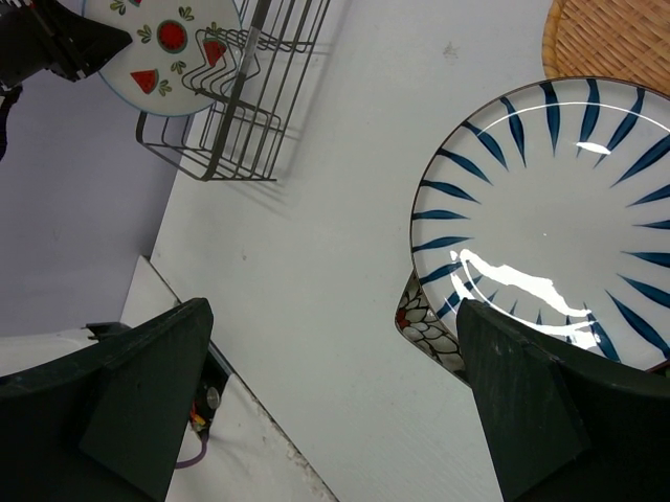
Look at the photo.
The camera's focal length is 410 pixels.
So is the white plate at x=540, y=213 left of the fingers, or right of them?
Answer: right
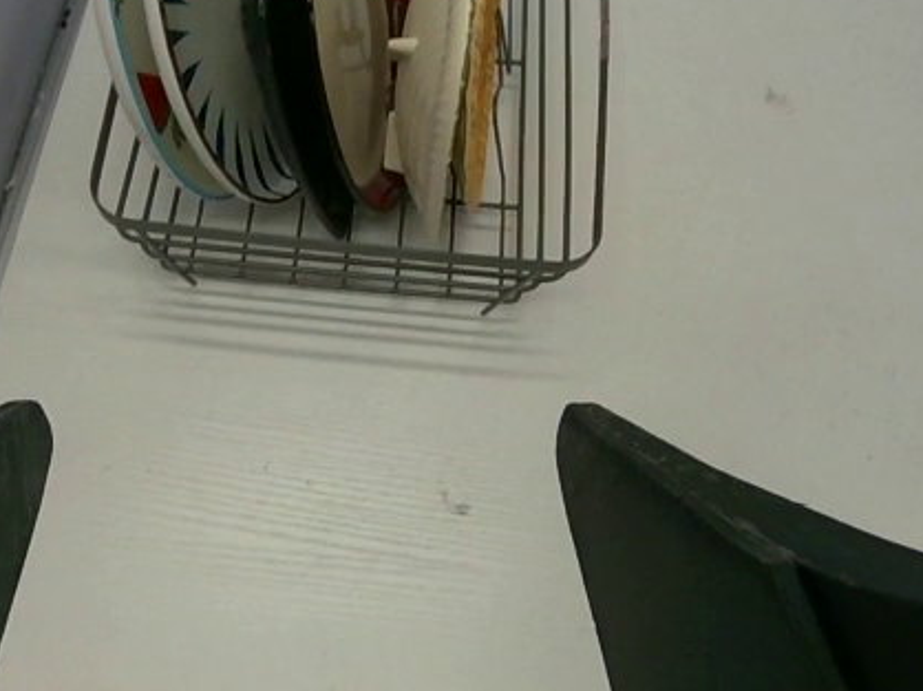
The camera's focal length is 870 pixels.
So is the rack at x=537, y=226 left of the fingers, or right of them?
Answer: right
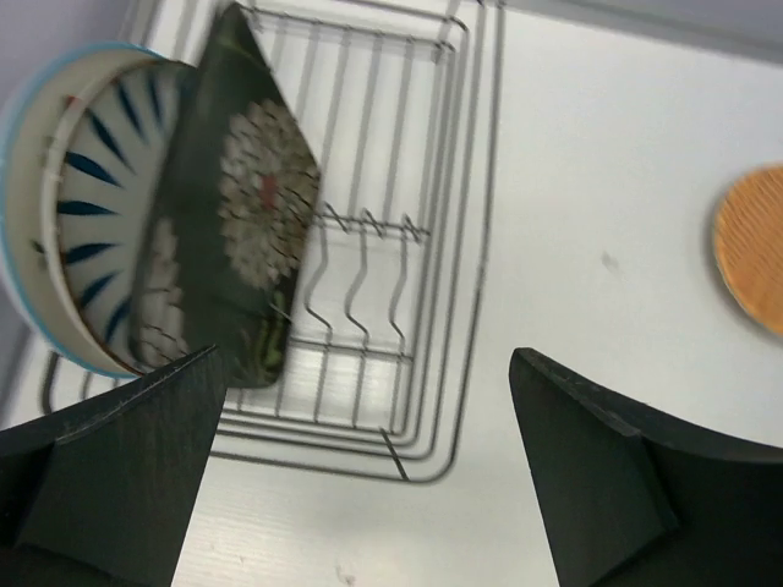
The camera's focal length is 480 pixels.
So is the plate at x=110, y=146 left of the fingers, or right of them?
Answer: left
